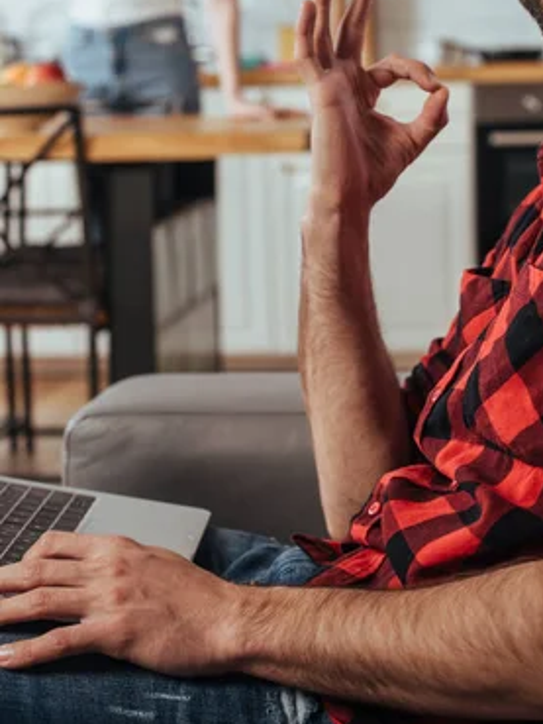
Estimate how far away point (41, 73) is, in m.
2.75
